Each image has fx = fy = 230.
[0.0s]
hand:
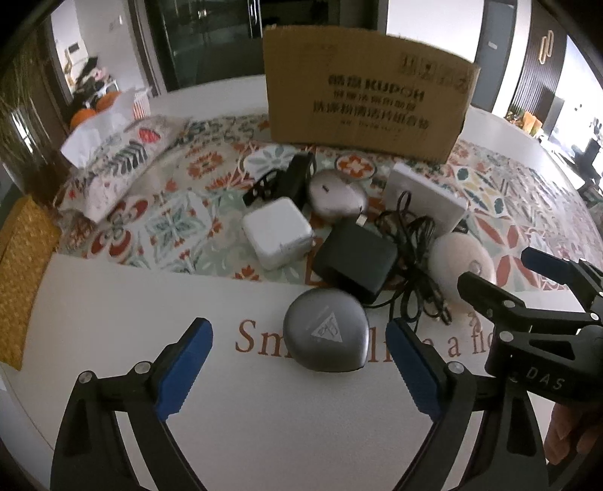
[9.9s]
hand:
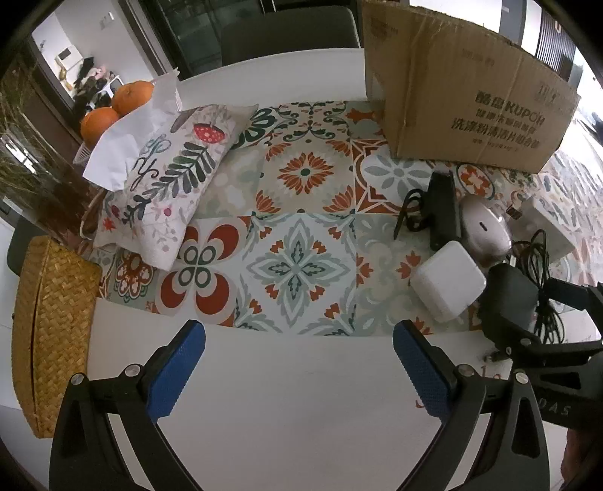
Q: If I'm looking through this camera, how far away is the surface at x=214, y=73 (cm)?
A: The range from the camera to the surface at x=214, y=73 is 41.5 cm.
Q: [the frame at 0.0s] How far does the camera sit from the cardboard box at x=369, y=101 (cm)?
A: The cardboard box at x=369, y=101 appears at a camera distance of 19.7 cm.
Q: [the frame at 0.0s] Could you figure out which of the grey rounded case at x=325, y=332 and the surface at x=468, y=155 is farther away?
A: Comparing the surface at x=468, y=155 and the grey rounded case at x=325, y=332, the more distant object is the surface at x=468, y=155.
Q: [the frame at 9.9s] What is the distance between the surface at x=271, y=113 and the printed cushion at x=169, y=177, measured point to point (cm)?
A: The printed cushion at x=169, y=177 lies at a distance from the surface at x=271, y=113 of about 17.8 cm.
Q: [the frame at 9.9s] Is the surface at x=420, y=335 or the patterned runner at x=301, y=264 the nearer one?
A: For the surface at x=420, y=335 versus the patterned runner at x=301, y=264, closer to the camera is the surface at x=420, y=335.
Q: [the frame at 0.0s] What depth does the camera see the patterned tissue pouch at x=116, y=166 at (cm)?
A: The distance between the camera and the patterned tissue pouch at x=116, y=166 comes out to 21.4 cm.
